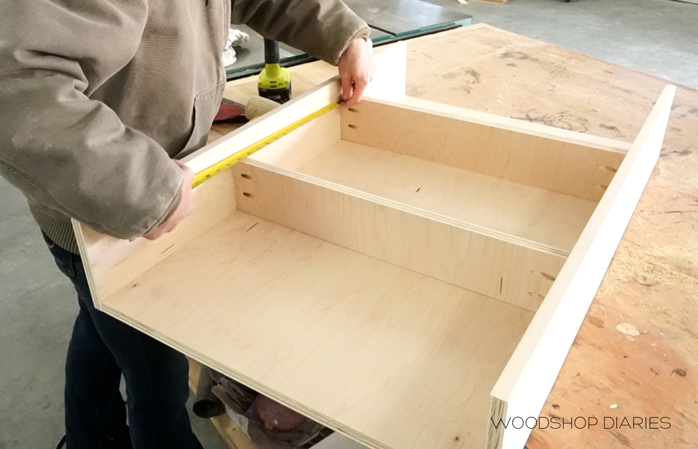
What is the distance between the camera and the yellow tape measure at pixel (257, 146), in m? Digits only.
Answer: 1.69
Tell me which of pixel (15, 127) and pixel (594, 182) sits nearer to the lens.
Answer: pixel (15, 127)
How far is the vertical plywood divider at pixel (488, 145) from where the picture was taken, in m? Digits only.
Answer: 1.75
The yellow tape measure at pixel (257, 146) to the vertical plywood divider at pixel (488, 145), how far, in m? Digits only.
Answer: 0.45
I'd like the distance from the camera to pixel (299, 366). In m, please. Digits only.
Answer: 1.33
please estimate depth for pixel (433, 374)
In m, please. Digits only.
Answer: 1.31
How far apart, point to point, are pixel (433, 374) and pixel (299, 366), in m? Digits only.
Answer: 0.20
